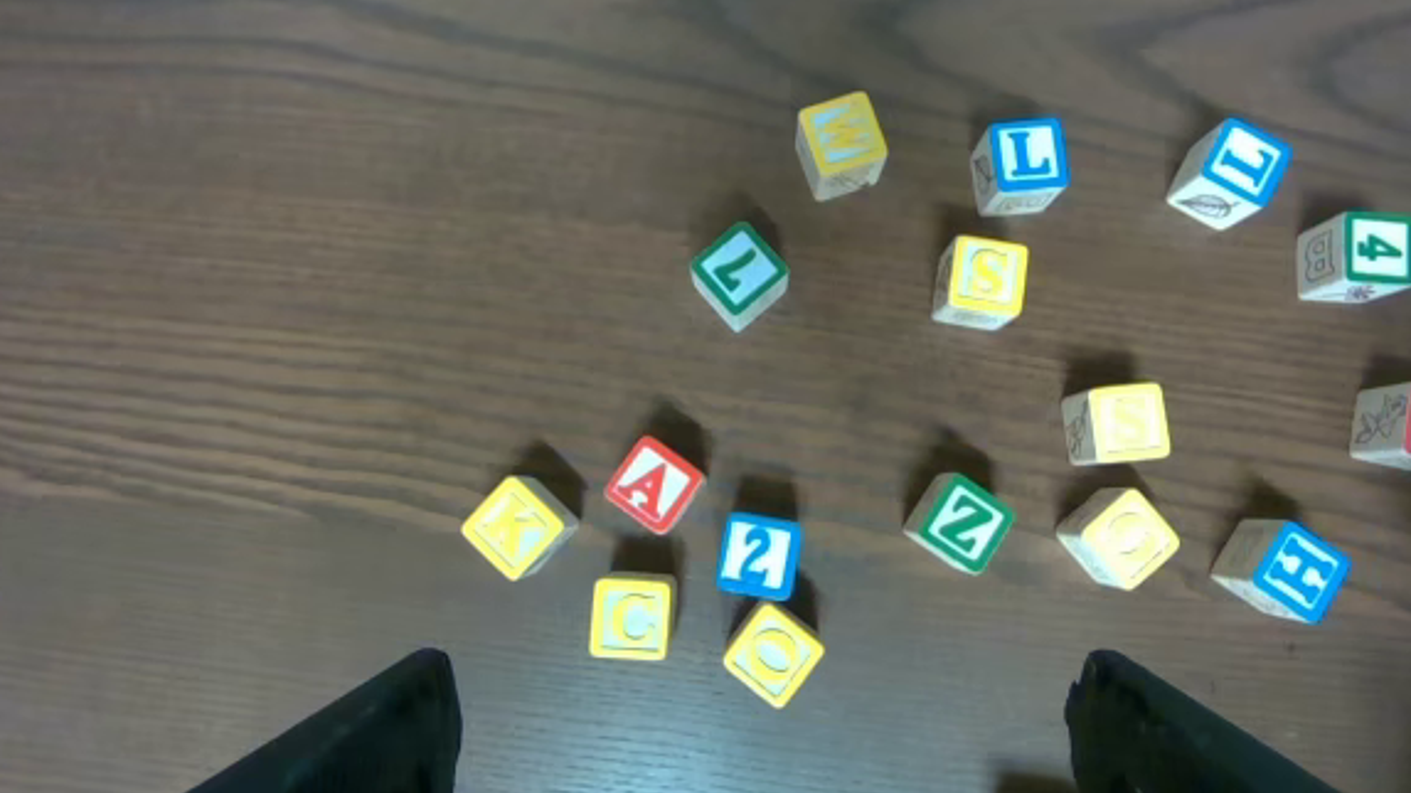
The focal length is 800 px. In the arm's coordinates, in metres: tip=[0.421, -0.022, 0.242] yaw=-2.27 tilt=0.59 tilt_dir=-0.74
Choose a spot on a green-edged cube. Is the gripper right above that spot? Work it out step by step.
Green-edged cube: pixel (737, 269)
Going straight down, the gripper lands at: (740, 578)
Gap right in the picture ≈ -0.001 m
Gap up in the picture ≈ 0.123 m
Picture right, in the arm's axes = (cos(yaw), sin(yaw)) = (cos(-2.27), sin(-2.27)) = (-0.644, -0.765)
Picture up, in the arm's axes = (-sin(yaw), cos(yaw)) = (0.765, -0.644)
Move = gap right × picture right + gap up × picture up = -0.001 × (-0.644, -0.765) + 0.123 × (0.765, -0.644) = (0.095, -0.078) m
Goal = tip + move = (0.421, -0.022) + (0.095, -0.078) = (0.516, -0.100) m
Length of the move = √(0.095² + (-0.078)²) = 0.123 m
Lined up (within 0.02 m)? 0.123 ≥ 0.02, so no
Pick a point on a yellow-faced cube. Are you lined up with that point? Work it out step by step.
Yellow-faced cube: pixel (776, 648)
Going straight down, the gripper lands at: (740, 578)
Gap right in the picture ≈ 0.015 m
Gap up in the picture ≈ -0.027 m
Picture right, in the arm's axes = (cos(yaw), sin(yaw)) = (cos(-2.27), sin(-2.27)) = (-0.644, -0.765)
Picture up, in the arm's axes = (-sin(yaw), cos(yaw)) = (0.765, -0.644)
Move = gap right × picture right + gap up × picture up = 0.015 × (-0.644, -0.765) + (-0.027) × (0.765, -0.644) = (-0.030, 0.006) m
Goal = tip + move = (0.421, -0.022) + (-0.030, 0.006) = (0.391, -0.016) m
Length of the move = √((-0.030)² + 0.006²) = 0.031 m
Lined up (within 0.02 m)? 0.031 ≥ 0.02, so no
